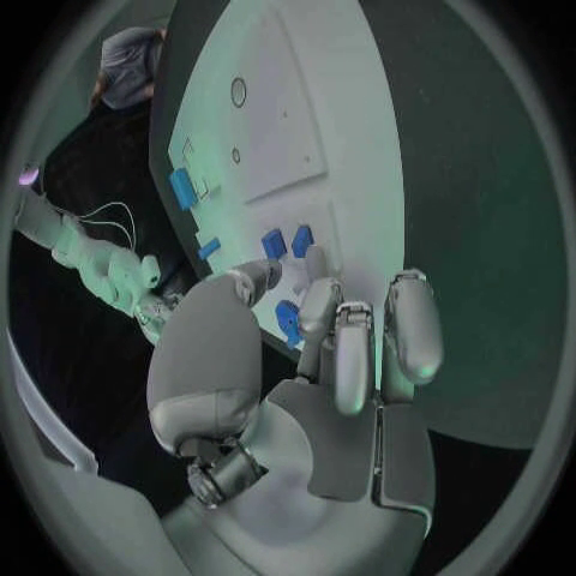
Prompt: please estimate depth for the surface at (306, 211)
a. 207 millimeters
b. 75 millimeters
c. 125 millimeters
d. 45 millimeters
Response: c.

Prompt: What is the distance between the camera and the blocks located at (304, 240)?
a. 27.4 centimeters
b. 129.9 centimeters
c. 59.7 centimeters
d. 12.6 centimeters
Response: d.

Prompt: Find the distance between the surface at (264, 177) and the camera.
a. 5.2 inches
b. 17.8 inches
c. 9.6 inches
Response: a.

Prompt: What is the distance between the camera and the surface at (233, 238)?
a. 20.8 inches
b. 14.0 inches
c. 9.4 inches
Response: c.

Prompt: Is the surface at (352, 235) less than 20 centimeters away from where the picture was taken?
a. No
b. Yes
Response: b.

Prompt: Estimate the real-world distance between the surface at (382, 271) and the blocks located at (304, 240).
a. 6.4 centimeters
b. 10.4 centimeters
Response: a.

